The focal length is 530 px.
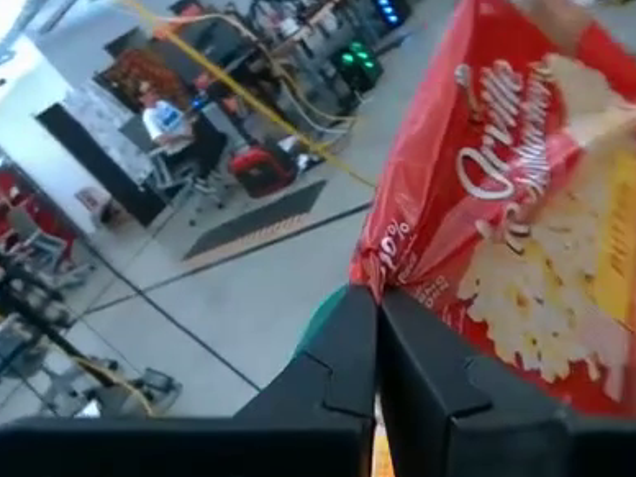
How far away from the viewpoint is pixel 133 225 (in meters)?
5.529

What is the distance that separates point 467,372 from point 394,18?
5.750 metres

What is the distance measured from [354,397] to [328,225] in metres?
3.153

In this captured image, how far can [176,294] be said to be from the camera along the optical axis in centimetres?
388.9

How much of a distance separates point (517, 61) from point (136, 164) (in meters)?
5.411

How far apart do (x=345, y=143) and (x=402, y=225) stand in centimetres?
414.6

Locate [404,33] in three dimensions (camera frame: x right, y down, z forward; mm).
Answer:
(891, -2118, 5411)

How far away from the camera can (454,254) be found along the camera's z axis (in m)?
0.117

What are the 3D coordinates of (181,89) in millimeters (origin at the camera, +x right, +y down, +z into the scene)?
(-1247, -1364, 4833)

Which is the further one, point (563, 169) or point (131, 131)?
point (131, 131)

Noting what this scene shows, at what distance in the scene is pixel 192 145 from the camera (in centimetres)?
489.9

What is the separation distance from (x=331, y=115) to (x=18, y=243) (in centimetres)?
305.7

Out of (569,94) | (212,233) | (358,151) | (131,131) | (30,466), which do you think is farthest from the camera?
(131,131)

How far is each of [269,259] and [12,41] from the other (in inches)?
131.37

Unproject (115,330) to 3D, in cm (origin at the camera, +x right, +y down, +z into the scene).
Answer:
(-152.7, 69.2, 404.8)

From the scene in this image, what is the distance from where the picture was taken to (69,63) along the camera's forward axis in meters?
4.885

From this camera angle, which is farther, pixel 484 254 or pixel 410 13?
pixel 410 13

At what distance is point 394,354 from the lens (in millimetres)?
83

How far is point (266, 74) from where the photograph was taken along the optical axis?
477.2cm

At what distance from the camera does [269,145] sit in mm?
4337

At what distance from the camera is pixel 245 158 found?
432.5 cm

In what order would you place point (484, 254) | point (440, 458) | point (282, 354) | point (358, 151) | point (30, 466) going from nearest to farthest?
point (30, 466), point (440, 458), point (484, 254), point (282, 354), point (358, 151)
